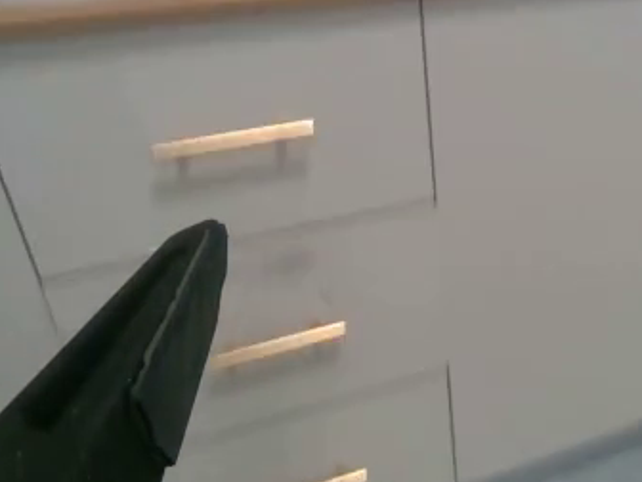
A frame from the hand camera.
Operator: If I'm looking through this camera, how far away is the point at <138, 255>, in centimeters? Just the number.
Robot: 62.0
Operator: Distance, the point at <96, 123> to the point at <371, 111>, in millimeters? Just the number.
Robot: 245
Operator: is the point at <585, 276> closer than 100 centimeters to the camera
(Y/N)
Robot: Y
